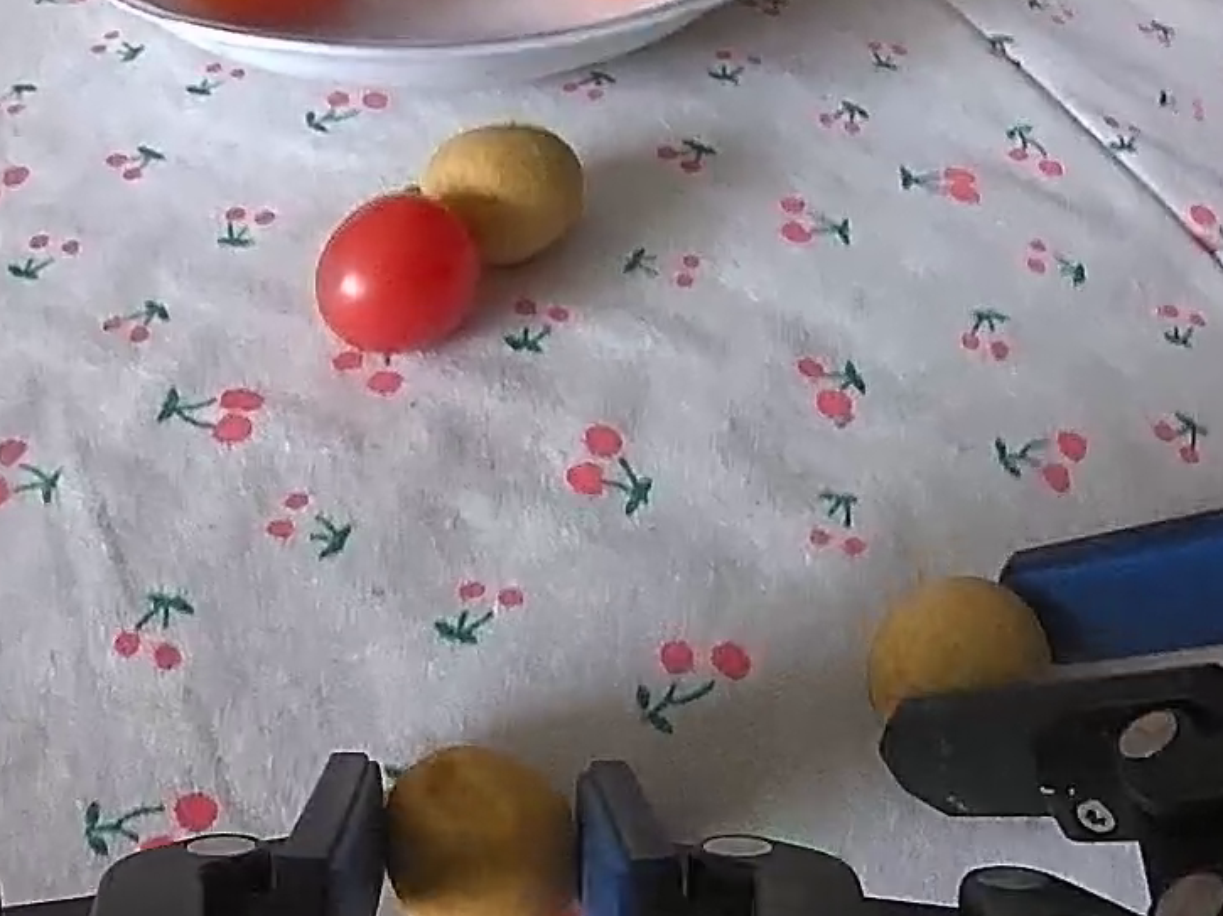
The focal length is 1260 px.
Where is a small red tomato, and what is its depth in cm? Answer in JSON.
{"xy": [402, 270], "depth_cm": 20.8}
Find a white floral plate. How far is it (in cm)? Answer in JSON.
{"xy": [468, 4], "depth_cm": 28.0}
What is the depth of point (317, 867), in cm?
11.0
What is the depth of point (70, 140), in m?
0.259
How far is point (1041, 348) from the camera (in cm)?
22.5
